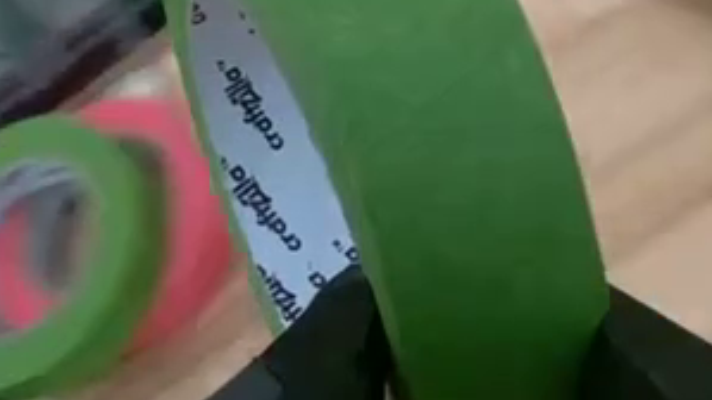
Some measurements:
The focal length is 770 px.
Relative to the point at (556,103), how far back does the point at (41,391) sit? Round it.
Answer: 10 inches
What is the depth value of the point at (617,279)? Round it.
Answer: 12 inches
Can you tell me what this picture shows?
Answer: A wide roll of green tape is seen close up between dark gripper fingers, with a smaller green roll and a pink roll blurred on a wooden surface behind it.
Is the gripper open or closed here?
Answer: The gripper's fingers are apart, with the wide green roll between them.
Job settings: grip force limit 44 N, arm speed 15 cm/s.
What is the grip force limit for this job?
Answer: 44 N
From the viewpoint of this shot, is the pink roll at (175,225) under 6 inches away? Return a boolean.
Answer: False
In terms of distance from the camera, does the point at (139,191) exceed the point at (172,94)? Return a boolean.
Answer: False
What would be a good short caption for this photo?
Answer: Colourful tape rolls on a wooden surface
